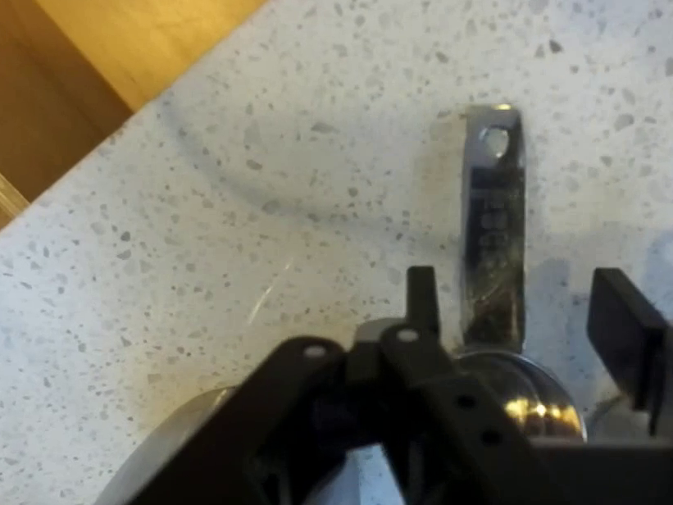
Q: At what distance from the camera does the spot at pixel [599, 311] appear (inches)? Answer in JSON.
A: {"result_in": 6.1}
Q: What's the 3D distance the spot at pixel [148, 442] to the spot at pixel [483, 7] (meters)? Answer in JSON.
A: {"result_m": 0.167}
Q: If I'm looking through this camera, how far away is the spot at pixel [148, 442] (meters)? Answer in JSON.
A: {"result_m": 0.202}
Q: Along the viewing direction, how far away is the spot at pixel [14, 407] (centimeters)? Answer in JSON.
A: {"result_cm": 23.5}
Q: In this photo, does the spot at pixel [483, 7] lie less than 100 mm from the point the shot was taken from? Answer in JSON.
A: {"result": false}
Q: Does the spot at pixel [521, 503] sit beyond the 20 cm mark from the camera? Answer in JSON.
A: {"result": false}
